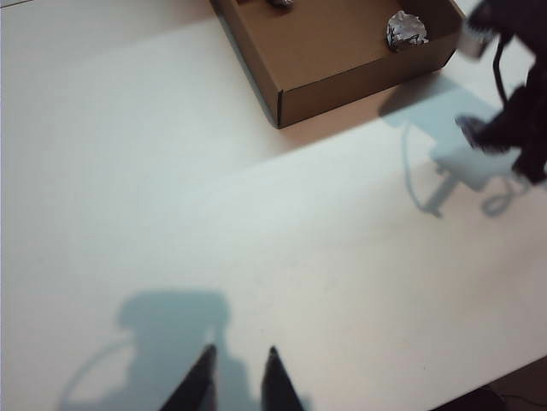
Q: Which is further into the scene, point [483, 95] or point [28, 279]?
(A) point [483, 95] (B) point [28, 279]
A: A
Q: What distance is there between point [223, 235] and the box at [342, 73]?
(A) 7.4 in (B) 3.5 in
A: A
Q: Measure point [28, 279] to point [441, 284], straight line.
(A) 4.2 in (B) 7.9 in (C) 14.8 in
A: C
